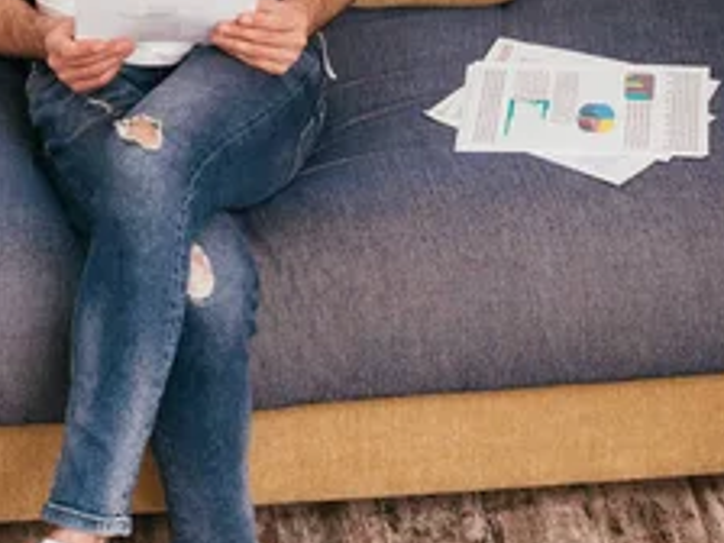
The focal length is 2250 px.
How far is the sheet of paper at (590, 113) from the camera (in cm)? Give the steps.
Opposite edges: (426, 113), (709, 153)
True size ≈ 34.4 cm
Size in pixels = sqrt((709 - 426)^2 + (153 - 113)^2) = 286 px
Depth = focal length * true size / size in pixels = 2250 * 34.4 / 286 = 270.6 cm
